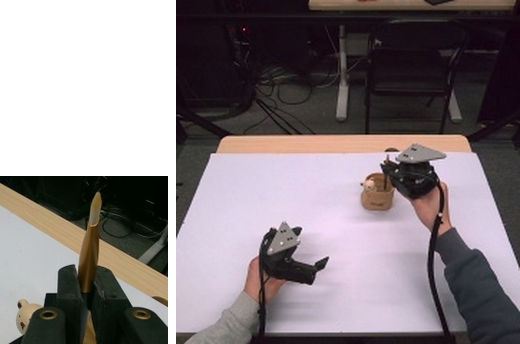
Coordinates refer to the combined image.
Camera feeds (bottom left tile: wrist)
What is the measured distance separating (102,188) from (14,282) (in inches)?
69.99

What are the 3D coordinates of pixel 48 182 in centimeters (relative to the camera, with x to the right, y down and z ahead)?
(-27.0, -57.9, 155.6)

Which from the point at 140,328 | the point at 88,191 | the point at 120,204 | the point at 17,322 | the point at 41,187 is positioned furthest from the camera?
the point at 120,204

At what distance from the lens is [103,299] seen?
0.251 feet

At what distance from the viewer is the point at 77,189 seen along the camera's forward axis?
1.59m

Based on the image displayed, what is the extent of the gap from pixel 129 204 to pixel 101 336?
210.5 cm

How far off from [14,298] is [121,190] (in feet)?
6.40

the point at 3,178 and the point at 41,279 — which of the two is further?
the point at 3,178

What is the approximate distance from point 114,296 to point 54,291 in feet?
0.76

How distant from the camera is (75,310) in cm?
7.5

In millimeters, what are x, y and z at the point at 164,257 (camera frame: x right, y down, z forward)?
(594, -15, 1601)

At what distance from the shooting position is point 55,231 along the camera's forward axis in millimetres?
450

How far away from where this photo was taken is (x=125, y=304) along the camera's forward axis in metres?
0.08

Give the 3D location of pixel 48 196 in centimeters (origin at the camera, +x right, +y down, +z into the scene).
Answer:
(-28.4, -49.6, 163.2)

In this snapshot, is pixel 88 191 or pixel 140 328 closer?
pixel 140 328

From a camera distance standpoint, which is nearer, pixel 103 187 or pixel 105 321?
pixel 105 321

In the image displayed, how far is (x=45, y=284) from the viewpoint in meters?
0.31

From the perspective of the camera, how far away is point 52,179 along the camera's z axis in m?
1.54

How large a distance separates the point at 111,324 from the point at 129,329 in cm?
1.2

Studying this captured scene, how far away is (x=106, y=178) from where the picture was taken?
1848 millimetres

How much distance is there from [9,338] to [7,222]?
0.829ft

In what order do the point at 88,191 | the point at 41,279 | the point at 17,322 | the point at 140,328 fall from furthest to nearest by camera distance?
the point at 88,191
the point at 41,279
the point at 17,322
the point at 140,328

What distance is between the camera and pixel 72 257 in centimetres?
36.7
